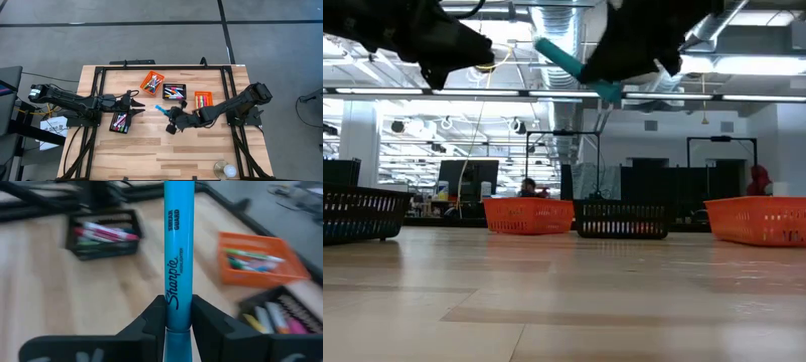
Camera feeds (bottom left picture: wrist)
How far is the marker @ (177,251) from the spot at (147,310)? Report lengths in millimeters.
34 millimeters
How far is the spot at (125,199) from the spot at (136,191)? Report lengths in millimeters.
61 millimeters
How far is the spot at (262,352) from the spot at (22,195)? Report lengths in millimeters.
518 millimeters
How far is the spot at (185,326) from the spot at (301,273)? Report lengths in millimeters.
328 millimeters
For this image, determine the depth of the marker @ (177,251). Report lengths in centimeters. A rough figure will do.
9 centimeters
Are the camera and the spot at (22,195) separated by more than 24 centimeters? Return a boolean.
True
